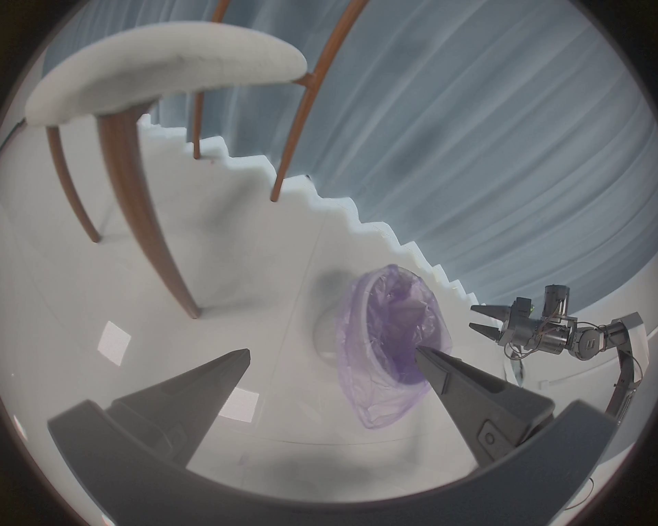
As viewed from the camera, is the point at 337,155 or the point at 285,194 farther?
the point at 285,194

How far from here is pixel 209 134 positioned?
1.576ft

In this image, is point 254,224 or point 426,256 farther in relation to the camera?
point 426,256

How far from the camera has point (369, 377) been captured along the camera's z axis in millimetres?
231

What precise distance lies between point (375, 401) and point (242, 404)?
0.909ft

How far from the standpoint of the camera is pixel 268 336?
38.7 cm

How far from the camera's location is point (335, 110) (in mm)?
421

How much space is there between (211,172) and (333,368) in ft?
2.34

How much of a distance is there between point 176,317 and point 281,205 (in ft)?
1.46

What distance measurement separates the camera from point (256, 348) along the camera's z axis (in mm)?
363

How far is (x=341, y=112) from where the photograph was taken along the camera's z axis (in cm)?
43.3

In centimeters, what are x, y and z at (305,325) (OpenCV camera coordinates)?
(-5.9, 16.1, 44.1)

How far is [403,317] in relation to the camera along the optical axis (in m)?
0.35

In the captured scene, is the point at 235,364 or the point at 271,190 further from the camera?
the point at 271,190

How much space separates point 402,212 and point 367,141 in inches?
13.55

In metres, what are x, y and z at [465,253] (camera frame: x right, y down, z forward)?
(0.628, -0.044, 0.691)

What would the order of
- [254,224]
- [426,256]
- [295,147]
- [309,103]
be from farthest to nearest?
[426,256]
[254,224]
[295,147]
[309,103]

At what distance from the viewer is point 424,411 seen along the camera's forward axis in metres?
0.50

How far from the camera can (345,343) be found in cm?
25.7

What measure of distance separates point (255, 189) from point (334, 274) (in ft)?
1.28

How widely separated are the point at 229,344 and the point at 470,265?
1.00 metres

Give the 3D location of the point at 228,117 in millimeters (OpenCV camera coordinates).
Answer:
(-323, -470, 421)

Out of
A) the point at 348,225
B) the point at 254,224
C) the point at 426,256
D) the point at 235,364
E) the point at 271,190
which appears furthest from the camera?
the point at 426,256
